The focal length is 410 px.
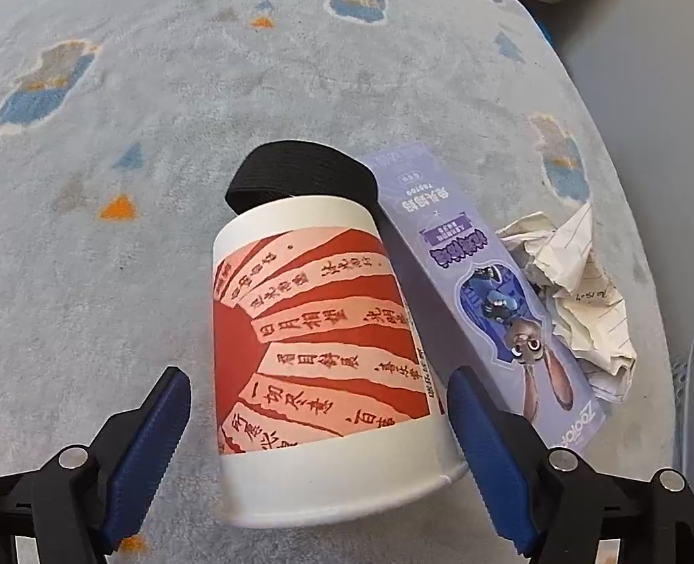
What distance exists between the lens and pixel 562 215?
0.235 m

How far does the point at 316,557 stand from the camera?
0.403 ft

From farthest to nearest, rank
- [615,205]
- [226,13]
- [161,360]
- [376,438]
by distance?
[615,205] → [226,13] → [161,360] → [376,438]

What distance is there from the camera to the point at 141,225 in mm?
156

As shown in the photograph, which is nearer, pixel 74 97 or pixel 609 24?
pixel 74 97

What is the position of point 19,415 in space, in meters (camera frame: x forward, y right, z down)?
(0.111, -0.119, 0.050)

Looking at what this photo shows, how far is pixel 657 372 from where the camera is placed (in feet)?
0.681

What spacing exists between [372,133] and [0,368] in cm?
21.2

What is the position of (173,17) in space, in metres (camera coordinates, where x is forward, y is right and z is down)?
(0.220, -0.115, -0.181)

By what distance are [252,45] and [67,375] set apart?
0.699ft

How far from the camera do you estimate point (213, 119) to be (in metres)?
0.190

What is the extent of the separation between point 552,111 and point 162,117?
291 millimetres

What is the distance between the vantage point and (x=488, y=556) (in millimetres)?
137

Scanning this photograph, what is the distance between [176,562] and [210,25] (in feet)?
0.958

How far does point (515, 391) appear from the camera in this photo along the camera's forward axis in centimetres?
13.7

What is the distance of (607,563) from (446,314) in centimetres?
17.1

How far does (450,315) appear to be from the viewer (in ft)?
0.471

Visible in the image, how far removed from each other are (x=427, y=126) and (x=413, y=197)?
0.094 m

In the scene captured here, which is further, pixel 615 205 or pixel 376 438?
pixel 615 205

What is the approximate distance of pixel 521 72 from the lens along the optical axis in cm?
30.6

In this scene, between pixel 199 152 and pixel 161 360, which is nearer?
pixel 161 360

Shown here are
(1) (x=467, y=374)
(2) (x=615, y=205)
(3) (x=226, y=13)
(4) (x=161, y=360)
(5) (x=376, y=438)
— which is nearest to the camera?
(5) (x=376, y=438)

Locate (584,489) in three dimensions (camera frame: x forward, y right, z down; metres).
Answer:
(0.064, 0.048, 0.041)
